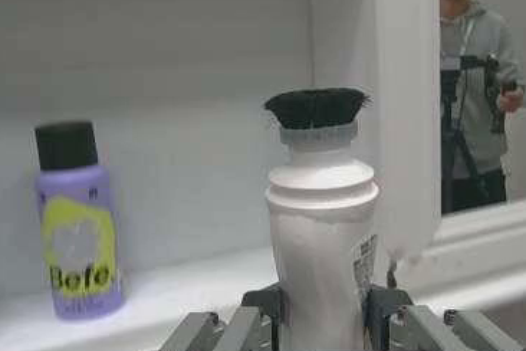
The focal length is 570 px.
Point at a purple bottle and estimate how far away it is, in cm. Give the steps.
Position in the image: (74, 187)
Endpoints: (65, 123), (88, 317)
Size in the image = sqrt((88 - 65)**2 + (317 - 123)**2) = 195 px
True size ~ 11.9 cm
Depth = focal length * true size / size in the image = 570 * 11.9 / 195 = 34.8 cm
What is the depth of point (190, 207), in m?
0.427
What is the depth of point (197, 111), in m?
0.418
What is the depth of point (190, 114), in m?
0.416
